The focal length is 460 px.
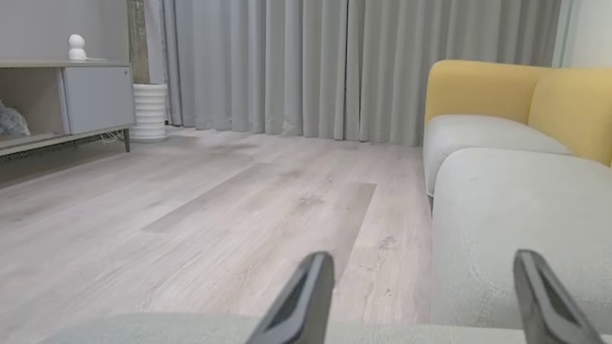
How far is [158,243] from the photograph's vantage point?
62.10 inches

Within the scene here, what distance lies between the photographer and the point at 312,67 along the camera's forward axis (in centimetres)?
367.5

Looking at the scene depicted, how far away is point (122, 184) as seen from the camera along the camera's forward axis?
2.25 meters

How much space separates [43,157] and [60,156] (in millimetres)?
75

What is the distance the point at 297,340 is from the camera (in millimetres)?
78

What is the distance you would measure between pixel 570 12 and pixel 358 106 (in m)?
1.66

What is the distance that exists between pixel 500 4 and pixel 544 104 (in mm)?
1394

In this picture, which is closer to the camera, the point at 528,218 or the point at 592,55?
the point at 528,218

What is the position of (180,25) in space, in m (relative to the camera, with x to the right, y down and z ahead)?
(-0.885, -1.065, 3.838)

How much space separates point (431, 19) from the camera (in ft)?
11.23

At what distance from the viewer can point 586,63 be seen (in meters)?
2.54

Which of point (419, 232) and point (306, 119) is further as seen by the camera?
point (306, 119)

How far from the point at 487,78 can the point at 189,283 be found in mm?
2078

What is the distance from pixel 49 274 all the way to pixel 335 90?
8.662 feet

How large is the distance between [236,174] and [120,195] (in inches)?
23.02

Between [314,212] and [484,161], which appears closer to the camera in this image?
[484,161]

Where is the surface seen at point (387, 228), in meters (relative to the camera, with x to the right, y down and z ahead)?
(0.304, 0.213, 1.720)

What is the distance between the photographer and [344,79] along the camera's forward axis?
3644 mm

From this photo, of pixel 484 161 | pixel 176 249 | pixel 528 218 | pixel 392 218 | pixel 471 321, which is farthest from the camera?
pixel 392 218

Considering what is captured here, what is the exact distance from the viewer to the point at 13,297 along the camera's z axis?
1237 mm

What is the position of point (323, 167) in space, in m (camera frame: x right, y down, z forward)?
(0.107, -0.023, 2.724)

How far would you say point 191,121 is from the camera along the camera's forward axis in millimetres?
3951

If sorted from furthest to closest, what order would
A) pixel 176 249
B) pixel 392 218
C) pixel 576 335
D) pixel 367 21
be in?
pixel 367 21, pixel 392 218, pixel 176 249, pixel 576 335
